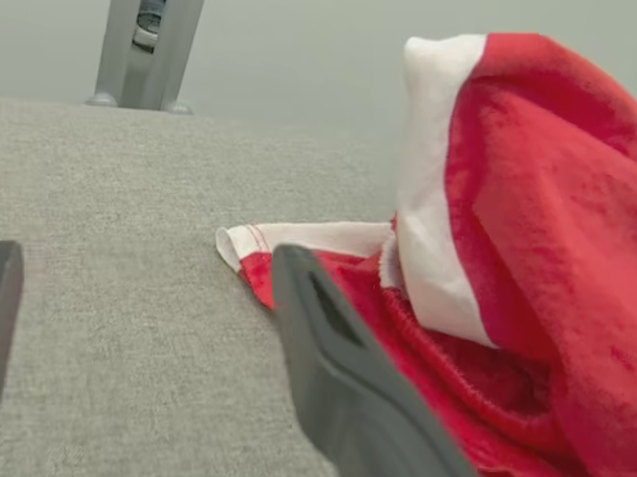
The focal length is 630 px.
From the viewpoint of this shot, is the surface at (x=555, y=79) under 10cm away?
nope
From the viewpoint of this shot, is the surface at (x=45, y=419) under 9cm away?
nope
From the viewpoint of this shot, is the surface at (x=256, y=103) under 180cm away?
yep
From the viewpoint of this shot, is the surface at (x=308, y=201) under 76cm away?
yep
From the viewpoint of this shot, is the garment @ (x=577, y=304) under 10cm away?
nope
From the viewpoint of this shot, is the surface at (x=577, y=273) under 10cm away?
nope
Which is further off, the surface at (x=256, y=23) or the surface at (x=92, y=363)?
the surface at (x=256, y=23)
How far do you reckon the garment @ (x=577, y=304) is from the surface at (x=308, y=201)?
15.6cm
